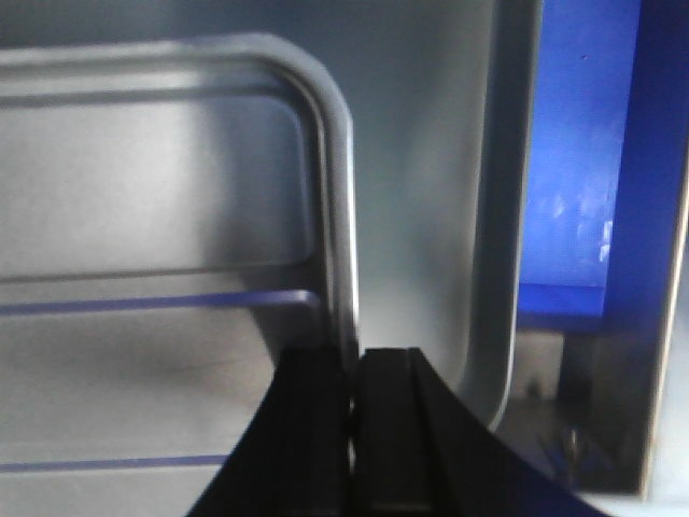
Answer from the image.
Find out if point 136,255 is farther than 6 centimetres from the camera
(yes/no)
yes
how about point 28,153, is it farther than 6 centimetres from the camera
(yes/no)
yes
Depth estimate for point 183,189, please.
about 11.7 centimetres
How far away from the viewer does point 146,119 sit?
about 11.3 centimetres
From this vantage point, how far off is point 291,110?
about 11.1 centimetres
Depth of point 67,24 from the viewer?
about 16.8 centimetres
the camera and point 437,233 less than 40 centimetres apart? (yes/no)
yes
